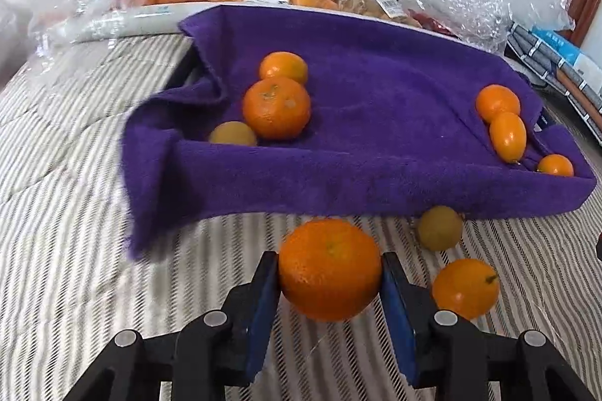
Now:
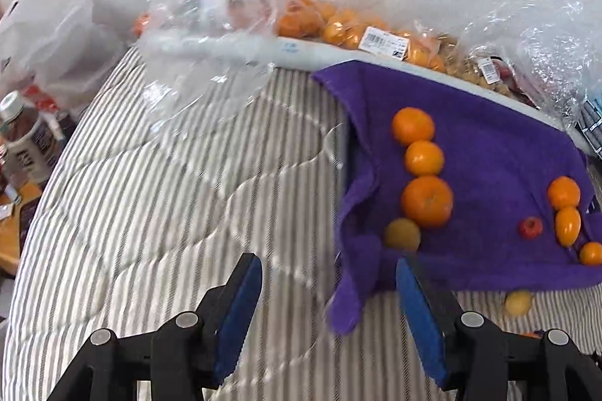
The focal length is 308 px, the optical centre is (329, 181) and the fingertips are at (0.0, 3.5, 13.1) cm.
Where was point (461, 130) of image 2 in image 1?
[349, 55]
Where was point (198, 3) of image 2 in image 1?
out of view
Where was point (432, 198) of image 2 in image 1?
[271, 93]
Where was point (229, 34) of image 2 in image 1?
[112, 11]
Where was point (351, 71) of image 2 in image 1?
[211, 12]
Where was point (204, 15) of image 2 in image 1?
out of view
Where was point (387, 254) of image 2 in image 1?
[185, 144]
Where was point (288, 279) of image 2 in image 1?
[103, 204]
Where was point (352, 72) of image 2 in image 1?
[212, 13]
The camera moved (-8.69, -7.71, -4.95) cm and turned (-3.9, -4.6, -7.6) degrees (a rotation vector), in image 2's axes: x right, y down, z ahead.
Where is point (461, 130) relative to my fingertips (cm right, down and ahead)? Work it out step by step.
In image 1: (349, 55)
Lens distortion: small
Corrected for the turn = (349, 55) rotated by (3.9, 4.6, 7.6) degrees = (394, 34)
Parallax in y = 34 − 130 = -96 px
Pixels from centre = 34 − 181 = -147 px
Depth = (focal length × move down − pixels from centre × move ahead) / parallax = (308 × (-7.71) − (-147) × (-4.95)) / (-96) = (-2374.68 − 727.65) / (-96) = -3102.33 / (-96) = 32.3 cm
Right of the camera ≈ 15.0 cm
Down from the camera ≈ -5.8 cm
From the fingertips = (right, down, depth) − fingertips = (15.0, -5.8, 32.3) − (0.0, 3.5, 13.1) = (15.0, -9.3, 19.2) cm
Between the fingers? no
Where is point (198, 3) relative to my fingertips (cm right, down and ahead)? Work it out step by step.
In image 1: out of view, so can't triangulate
Estimated depth ≈ 24.3 cm
Right of the camera ≈ -12.8 cm
Down from the camera ≈ -17.4 cm
From the fingertips = (right, down, depth) − fingertips = (-12.8, -17.4, 24.3) − (0.0, 3.5, 13.1) = (-12.8, -20.9, 11.2) cm
Between the fingers? no
